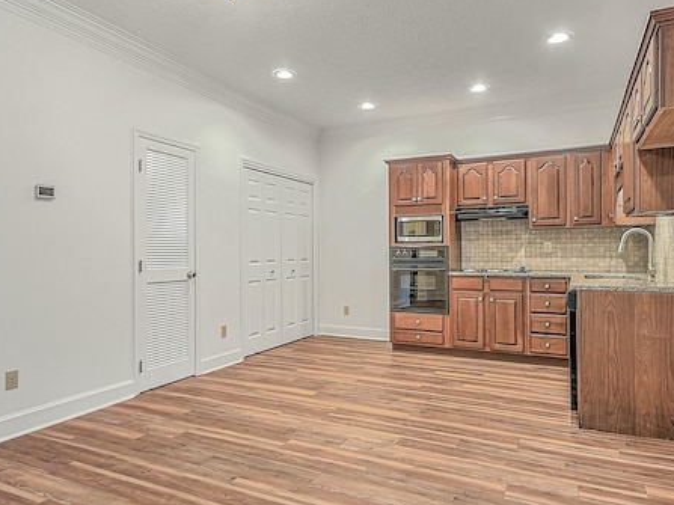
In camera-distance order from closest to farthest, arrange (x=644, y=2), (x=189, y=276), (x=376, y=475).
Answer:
(x=376, y=475)
(x=644, y=2)
(x=189, y=276)

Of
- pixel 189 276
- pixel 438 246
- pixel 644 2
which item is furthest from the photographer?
pixel 438 246

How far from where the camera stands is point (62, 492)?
7.60 feet

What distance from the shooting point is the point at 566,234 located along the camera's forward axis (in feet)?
17.4

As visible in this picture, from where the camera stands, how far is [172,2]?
325 cm

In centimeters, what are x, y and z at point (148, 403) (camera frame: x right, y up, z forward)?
(-145, -116, 372)

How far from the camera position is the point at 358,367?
479 centimetres

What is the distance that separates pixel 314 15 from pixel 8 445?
341cm

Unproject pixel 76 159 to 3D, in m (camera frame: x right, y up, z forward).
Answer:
(-1.86, 0.67, 3.47)

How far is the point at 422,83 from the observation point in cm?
477

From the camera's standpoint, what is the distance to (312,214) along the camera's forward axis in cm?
650

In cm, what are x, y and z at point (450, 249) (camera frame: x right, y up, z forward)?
(128, 3, 539)

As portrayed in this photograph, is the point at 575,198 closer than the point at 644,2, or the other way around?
the point at 644,2

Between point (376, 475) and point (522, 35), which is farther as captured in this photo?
point (522, 35)

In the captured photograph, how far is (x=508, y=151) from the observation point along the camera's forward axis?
551 centimetres

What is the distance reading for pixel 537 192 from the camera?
5116 mm

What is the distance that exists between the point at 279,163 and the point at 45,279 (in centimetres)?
313

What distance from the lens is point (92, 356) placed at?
3.58m

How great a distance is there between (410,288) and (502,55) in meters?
2.64

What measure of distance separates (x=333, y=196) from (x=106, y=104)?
3345mm

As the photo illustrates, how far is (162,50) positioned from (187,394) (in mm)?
2853

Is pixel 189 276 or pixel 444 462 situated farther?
pixel 189 276

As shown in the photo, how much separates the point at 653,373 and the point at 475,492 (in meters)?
1.46
